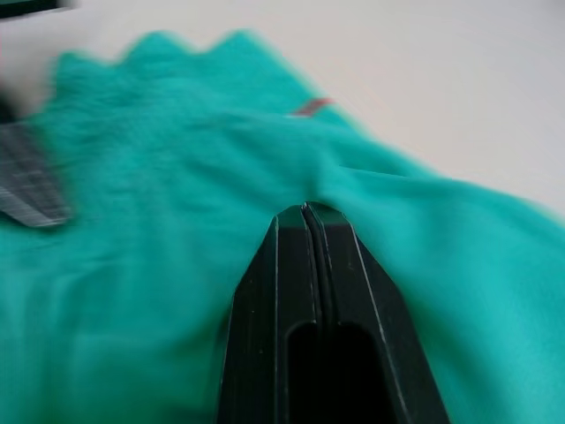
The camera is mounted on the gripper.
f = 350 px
Estimate the distance from the camera to point (141, 160). Answer in a sentence.
Answer:
Along the camera's viewing axis, point (141, 160) is 12.0 cm out.
Estimate the distance from the camera to point (311, 193). Answer in a sentence.
Answer:
Along the camera's viewing axis, point (311, 193) is 10.1 cm out.
Estimate the distance from the camera to point (207, 196). Answer in a sentence.
Answer:
Along the camera's viewing axis, point (207, 196) is 10.9 cm out.
Estimate the distance from the camera to point (267, 237). Answer in a sentence.
Answer:
Along the camera's viewing axis, point (267, 237) is 7.4 cm out.
Estimate the distance from the camera to point (361, 246). Answer in a sentence.
Answer:
Along the camera's viewing axis, point (361, 246) is 7.2 cm out.
Estimate the distance from the camera to point (84, 232). Answer in a sentence.
Answer:
Along the camera's viewing axis, point (84, 232) is 10.6 cm out.
